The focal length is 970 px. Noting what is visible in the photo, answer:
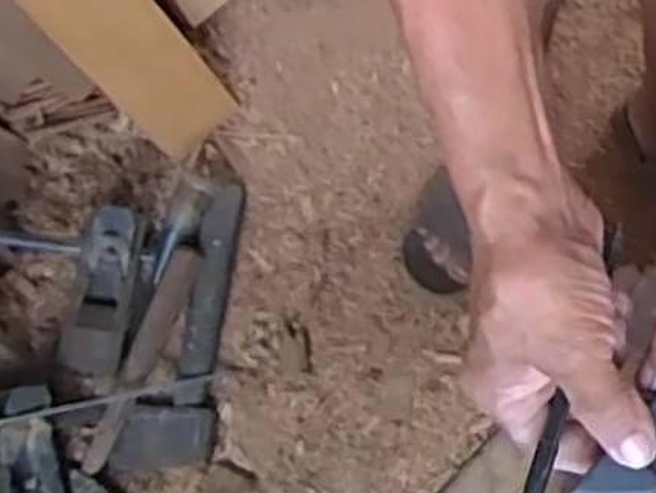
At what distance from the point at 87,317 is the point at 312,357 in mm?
249

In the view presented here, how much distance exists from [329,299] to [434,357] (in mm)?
140

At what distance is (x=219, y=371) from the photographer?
110.8 centimetres

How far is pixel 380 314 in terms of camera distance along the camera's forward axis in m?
1.129

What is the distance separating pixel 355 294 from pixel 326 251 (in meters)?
0.065

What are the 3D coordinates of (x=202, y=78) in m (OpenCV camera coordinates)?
(-0.152, -0.212, 1.232)

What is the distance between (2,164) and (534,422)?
1.010m

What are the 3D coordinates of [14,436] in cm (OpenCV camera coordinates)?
(-29.8, 18.1, 102.0)

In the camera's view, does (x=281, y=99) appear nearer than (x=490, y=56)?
No

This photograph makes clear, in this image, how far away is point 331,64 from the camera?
4.065ft

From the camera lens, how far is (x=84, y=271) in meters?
1.137

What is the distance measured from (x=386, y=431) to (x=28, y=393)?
362 millimetres

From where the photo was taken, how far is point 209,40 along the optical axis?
122.6 cm

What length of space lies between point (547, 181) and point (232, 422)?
29.52 inches

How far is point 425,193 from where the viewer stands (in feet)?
3.854

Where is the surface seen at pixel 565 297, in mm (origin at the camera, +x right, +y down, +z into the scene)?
(96, 21, 382)

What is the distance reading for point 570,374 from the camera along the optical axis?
0.394 m

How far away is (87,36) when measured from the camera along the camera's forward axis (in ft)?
3.568

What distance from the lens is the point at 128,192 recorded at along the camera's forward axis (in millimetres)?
1233
